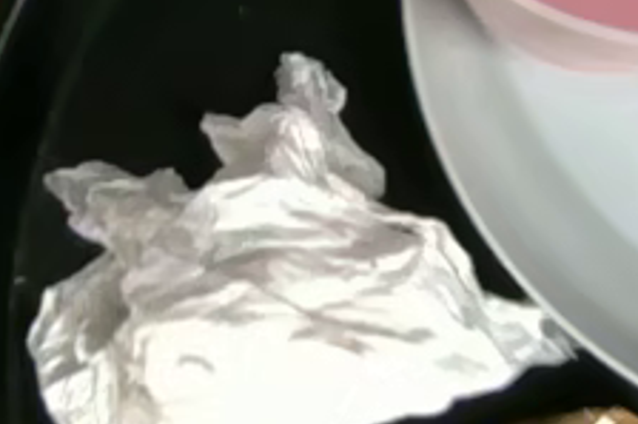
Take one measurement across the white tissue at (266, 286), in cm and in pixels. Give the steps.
True size: about 8.7 cm
Edge pixels: (46, 398), (410, 214)
Apparent size = sqrt((410 - 46)^2 + (398 - 214)^2) = 408 px
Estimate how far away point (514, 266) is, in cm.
18.1
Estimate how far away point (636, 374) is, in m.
0.173
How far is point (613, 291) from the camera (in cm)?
18.8
